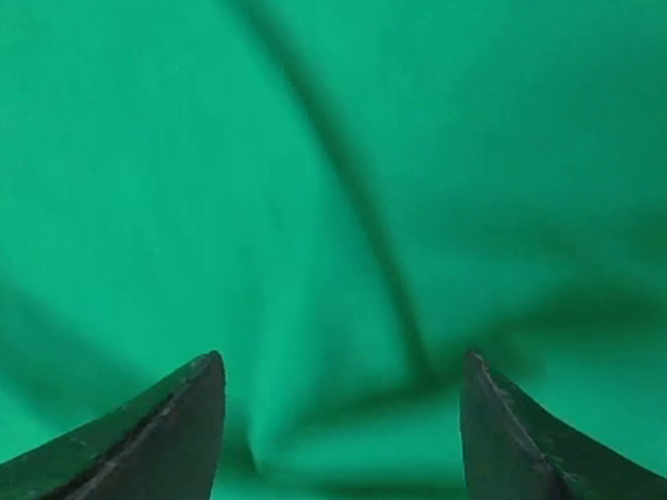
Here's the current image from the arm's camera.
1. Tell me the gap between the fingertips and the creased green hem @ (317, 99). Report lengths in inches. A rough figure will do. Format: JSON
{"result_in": 4}
